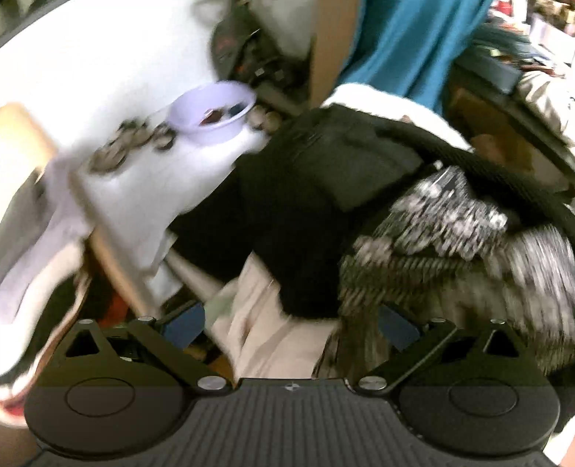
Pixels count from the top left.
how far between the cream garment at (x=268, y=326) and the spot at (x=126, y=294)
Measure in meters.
About 0.255 m, straight-line.
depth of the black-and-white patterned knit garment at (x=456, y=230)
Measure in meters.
Roughly 0.202 m.
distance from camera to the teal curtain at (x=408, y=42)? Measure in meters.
It's roughly 0.382 m from the lens.
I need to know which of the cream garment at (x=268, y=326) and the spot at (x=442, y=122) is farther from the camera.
The spot at (x=442, y=122) lies farther out.
